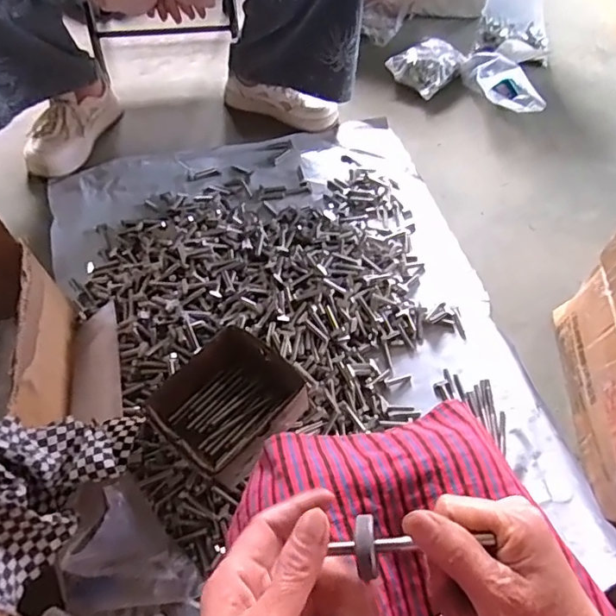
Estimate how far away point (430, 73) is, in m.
1.24
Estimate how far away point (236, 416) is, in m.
0.60
